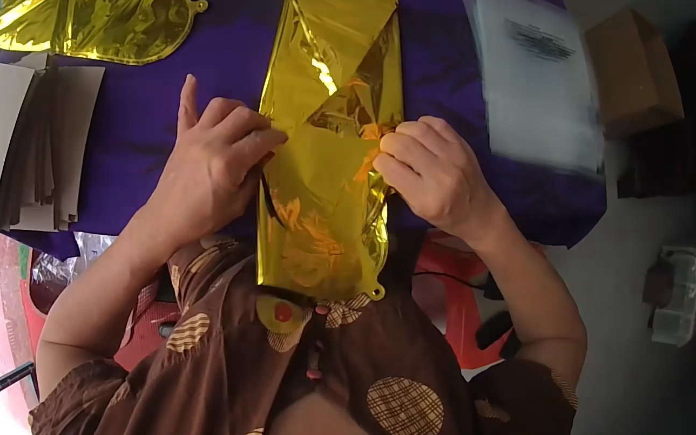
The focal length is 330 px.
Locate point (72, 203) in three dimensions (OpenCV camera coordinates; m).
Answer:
(-0.282, -0.007, 0.255)

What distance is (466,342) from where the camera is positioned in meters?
0.741

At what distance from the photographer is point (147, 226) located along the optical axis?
236mm

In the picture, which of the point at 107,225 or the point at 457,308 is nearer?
the point at 107,225

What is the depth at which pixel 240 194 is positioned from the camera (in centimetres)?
26.0

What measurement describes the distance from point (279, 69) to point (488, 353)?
0.740m

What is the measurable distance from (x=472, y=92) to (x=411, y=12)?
11.8 cm

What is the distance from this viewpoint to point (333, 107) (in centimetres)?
30.1

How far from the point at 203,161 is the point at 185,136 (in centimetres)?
4.4

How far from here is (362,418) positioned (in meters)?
0.185

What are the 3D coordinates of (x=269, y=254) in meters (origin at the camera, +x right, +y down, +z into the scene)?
(-0.060, 0.029, 0.253)

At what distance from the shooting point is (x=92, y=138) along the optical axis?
10.39 inches

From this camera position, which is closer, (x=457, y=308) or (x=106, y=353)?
(x=106, y=353)

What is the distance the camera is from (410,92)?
33.3 cm

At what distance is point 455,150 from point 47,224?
0.409 metres

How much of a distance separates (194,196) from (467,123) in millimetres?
292

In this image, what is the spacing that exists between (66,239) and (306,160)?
52.0cm

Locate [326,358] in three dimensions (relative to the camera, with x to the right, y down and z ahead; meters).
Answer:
(-0.012, 0.105, 0.230)

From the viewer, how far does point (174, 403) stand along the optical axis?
0.555 ft

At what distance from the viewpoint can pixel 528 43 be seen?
36.0cm
